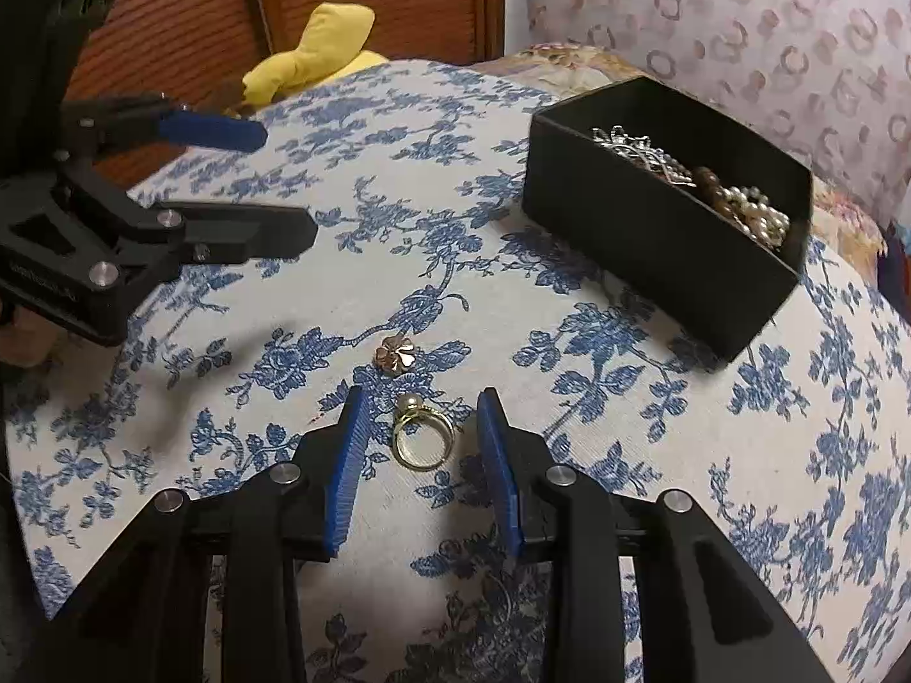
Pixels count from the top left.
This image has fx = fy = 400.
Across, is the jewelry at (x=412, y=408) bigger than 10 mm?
Yes.
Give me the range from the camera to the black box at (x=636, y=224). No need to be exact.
Roughly 139 mm.
